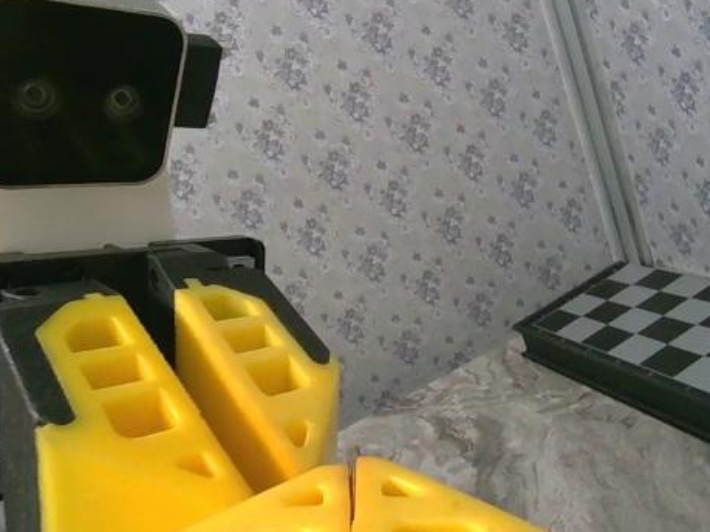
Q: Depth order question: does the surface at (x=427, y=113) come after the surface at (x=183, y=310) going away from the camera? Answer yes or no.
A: yes
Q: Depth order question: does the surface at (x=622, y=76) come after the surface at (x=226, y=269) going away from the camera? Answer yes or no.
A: yes
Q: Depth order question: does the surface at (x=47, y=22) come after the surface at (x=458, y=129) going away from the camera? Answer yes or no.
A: no
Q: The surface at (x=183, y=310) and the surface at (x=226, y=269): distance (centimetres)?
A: 2.1
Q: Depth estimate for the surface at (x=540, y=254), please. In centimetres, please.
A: 85.3
